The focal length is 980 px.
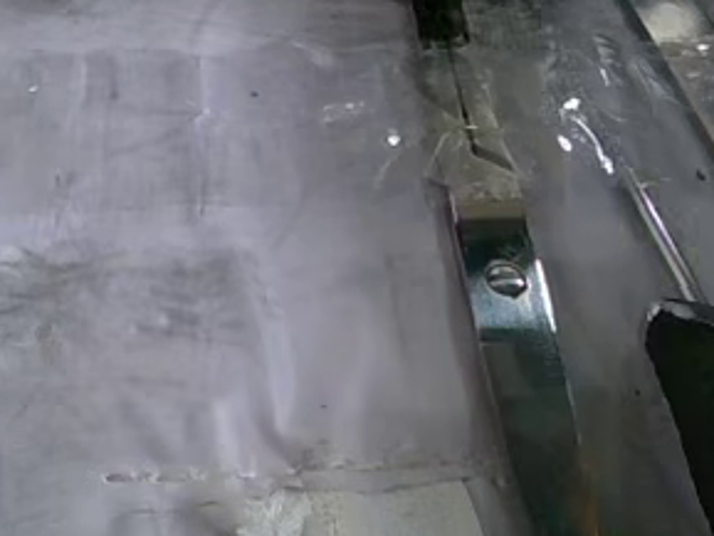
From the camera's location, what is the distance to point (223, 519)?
3.81 inches

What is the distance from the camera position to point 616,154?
13.4 centimetres

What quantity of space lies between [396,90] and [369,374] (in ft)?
0.16

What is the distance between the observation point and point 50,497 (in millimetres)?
97

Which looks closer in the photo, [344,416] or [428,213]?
[344,416]

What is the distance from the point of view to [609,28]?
153mm

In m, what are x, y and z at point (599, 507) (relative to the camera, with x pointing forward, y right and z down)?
(0.100, 0.023, 0.024)

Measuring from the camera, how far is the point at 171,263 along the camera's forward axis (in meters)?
0.12

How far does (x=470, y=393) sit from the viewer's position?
108 mm

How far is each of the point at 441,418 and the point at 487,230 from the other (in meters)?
0.03

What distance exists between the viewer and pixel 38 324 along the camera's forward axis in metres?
0.11

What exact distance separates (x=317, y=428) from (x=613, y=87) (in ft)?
0.23

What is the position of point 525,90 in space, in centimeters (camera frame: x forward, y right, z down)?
(14.2, 2.3, -2.5)

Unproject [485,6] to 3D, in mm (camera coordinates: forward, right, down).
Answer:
(157, 20, -41)

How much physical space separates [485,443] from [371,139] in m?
0.05

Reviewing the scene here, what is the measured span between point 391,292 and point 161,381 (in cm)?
2.9

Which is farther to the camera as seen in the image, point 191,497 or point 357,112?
point 357,112

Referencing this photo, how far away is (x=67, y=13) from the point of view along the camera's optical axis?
0.15 meters

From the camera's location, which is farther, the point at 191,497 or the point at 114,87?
the point at 114,87

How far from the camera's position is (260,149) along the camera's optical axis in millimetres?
133

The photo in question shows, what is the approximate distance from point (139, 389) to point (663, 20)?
3.91 inches
